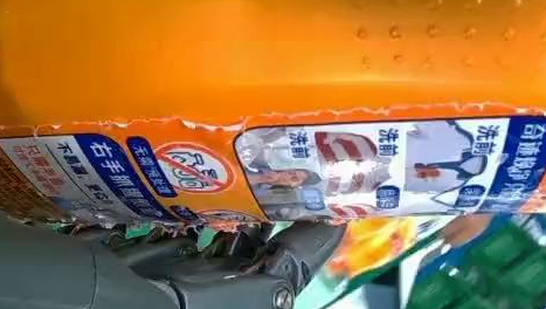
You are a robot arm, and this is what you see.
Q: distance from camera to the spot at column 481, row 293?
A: 2.93m.
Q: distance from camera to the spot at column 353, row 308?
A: 0.94m.
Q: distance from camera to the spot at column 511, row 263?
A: 2.97m.
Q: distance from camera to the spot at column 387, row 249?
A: 0.63m.
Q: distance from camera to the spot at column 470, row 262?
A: 3.02m.
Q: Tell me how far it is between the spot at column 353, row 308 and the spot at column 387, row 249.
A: 0.34m.
